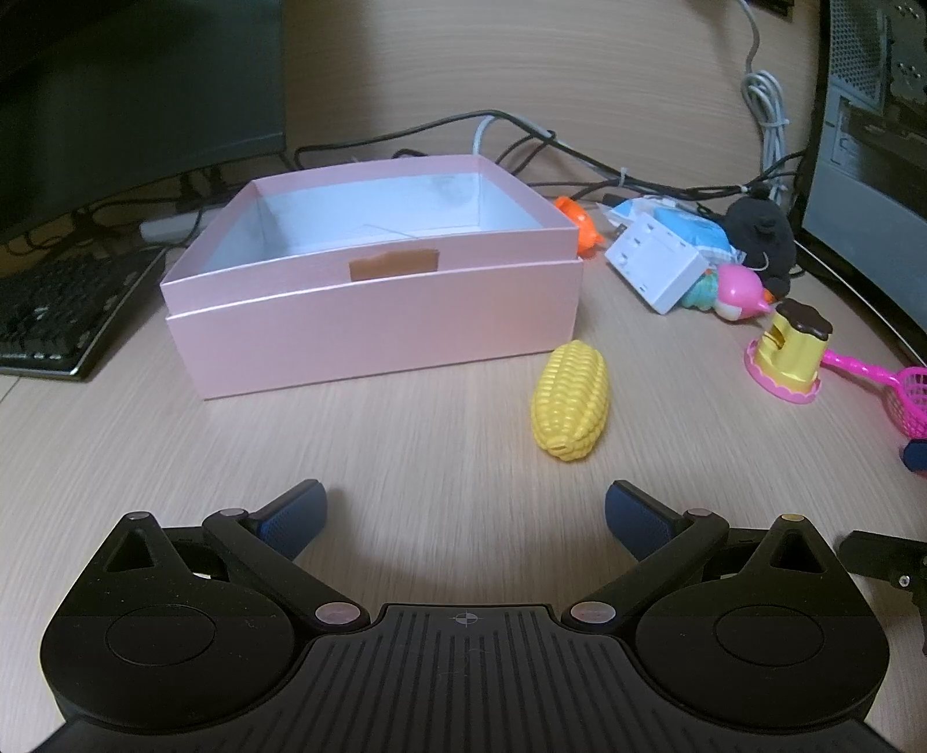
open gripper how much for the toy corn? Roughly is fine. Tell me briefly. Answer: Probably around 0.03 metres.
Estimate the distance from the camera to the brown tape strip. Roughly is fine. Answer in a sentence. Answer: It's roughly 0.18 metres from the lens.
